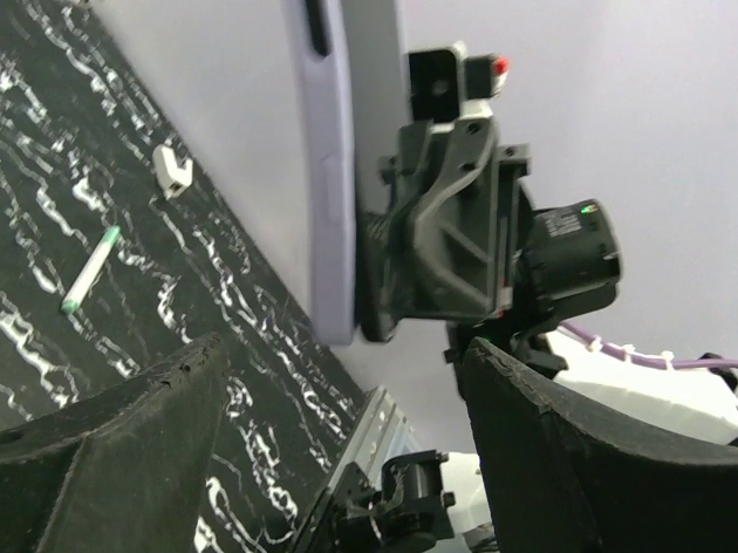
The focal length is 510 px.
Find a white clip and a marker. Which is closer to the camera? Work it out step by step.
White clip: pixel (172, 170), depth ≈ 63.6 cm
Marker: pixel (89, 270), depth ≈ 47.4 cm
Compare the depths: 47.4 < 63.6
Answer: marker
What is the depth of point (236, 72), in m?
0.734
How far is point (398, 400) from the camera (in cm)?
83.1
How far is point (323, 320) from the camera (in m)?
0.148
